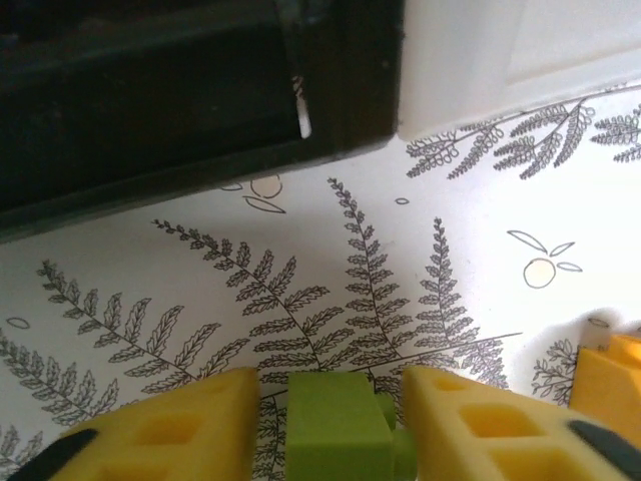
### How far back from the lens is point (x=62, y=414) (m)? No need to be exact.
About 0.09 m.

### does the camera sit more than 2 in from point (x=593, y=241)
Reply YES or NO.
YES.

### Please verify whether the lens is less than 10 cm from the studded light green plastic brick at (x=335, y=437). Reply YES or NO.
YES.

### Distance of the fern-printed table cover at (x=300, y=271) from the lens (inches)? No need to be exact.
About 4 in.

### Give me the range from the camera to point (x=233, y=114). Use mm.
About 56 mm.

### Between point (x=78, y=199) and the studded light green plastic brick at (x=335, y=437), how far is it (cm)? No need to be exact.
About 6 cm.

